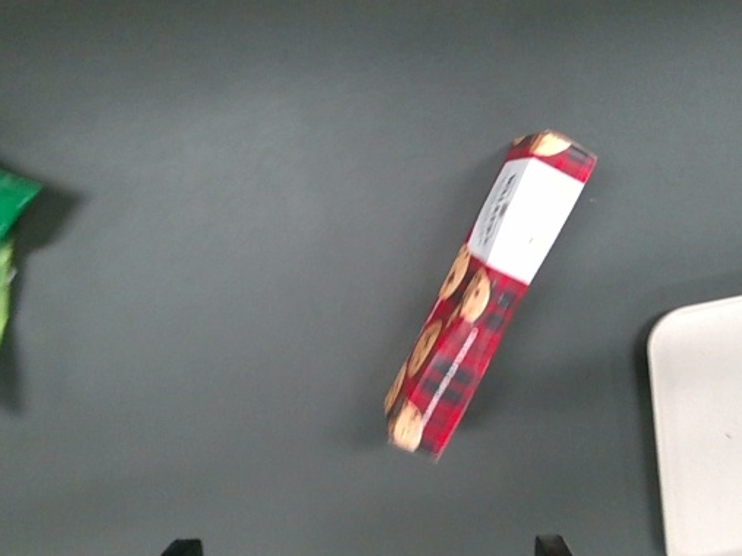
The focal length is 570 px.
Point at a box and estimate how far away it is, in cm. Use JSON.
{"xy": [489, 291], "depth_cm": 37.6}
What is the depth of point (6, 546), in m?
0.511
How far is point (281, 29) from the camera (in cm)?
41.5
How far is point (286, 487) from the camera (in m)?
0.504
